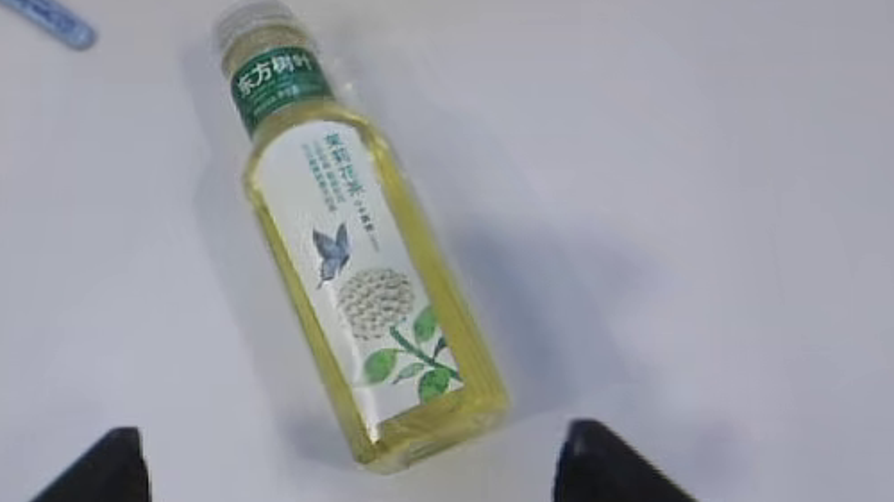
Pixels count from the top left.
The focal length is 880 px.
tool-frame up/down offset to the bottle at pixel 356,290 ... Down: 2.4 in.
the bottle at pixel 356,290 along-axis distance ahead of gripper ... 6.9 in.
